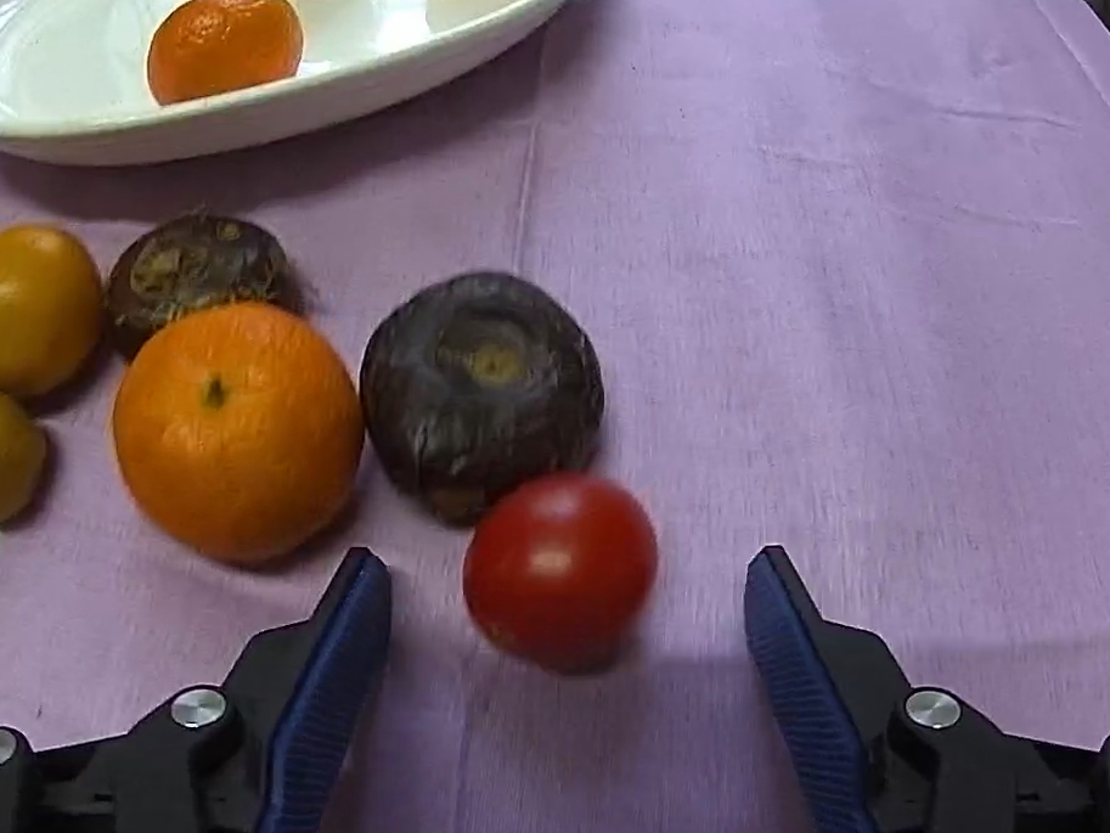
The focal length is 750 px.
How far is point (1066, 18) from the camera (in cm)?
28.6
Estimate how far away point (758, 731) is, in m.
0.11
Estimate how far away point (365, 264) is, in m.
0.17
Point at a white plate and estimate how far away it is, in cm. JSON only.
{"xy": [34, 57], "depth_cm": 20.6}
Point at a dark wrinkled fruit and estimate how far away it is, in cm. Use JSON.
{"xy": [480, 375], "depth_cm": 12.6}
